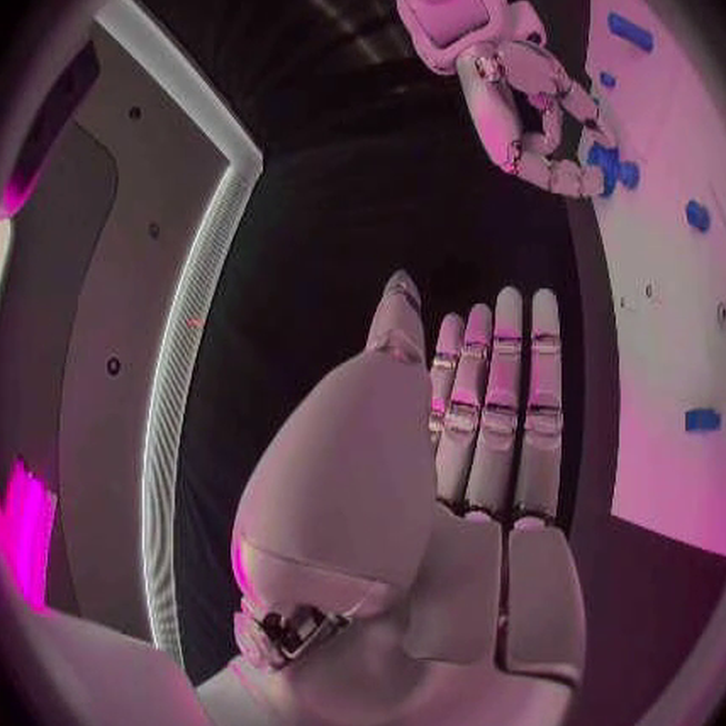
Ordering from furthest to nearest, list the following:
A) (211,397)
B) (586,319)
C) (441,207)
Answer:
(211,397) → (441,207) → (586,319)

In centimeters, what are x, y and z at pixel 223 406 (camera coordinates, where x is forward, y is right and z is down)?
(83.6, -56.8, 13.9)

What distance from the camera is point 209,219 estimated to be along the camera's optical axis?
1.037 meters

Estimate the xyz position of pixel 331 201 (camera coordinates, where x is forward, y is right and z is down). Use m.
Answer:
(0.885, -0.140, -0.549)

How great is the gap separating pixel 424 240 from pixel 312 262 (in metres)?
0.414

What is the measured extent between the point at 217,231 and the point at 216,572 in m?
1.334

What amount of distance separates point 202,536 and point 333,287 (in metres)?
0.975

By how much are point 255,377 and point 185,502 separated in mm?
647

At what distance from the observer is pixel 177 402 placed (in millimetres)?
951

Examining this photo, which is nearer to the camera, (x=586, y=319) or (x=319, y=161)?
(x=586, y=319)

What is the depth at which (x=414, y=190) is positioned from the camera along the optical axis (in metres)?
0.723

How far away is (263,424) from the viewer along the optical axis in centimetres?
73.0

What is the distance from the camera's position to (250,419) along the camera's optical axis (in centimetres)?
76.0

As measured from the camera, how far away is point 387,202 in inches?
29.89

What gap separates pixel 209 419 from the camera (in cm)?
85.5

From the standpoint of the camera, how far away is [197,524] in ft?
2.490

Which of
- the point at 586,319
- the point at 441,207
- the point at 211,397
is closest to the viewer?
the point at 586,319

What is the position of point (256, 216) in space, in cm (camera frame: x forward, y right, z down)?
(111.5, -59.7, -64.8)

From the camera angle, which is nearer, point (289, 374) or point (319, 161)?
point (289, 374)

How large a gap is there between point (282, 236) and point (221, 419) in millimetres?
679

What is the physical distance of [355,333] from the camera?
677 mm

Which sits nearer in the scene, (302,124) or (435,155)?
(435,155)

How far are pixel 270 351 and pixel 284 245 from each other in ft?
1.315
